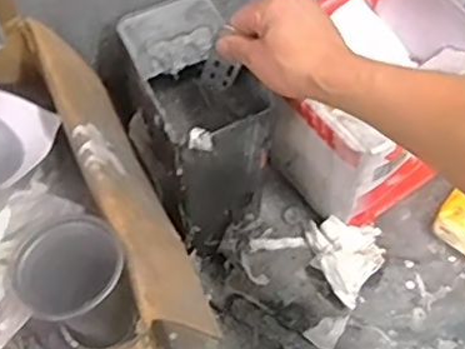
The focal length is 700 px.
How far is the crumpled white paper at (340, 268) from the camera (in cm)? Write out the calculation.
Edges: (344, 222), (345, 308)
Physical size ~ 10.4 cm
Size in pixels = sqrt((345 - 344)**2 + (308 - 222)**2) = 86 px
Depth = focal length * physical size / size in pixels = 700 * 10.4 / 86 = 84.7 cm
